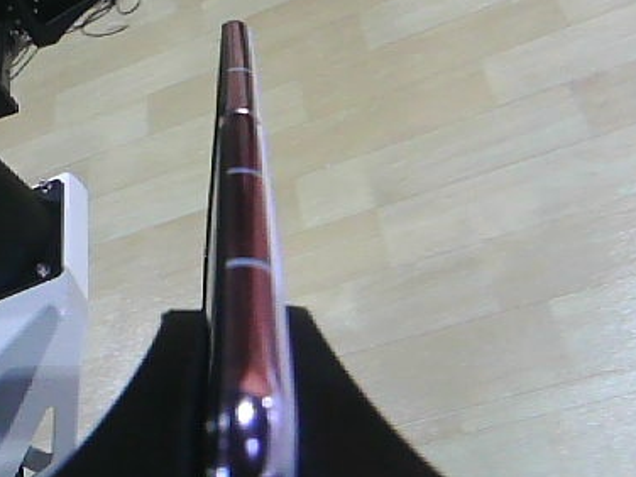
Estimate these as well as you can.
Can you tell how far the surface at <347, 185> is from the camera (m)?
1.51
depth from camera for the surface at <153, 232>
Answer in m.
1.61
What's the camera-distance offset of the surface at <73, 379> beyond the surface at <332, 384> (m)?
0.42
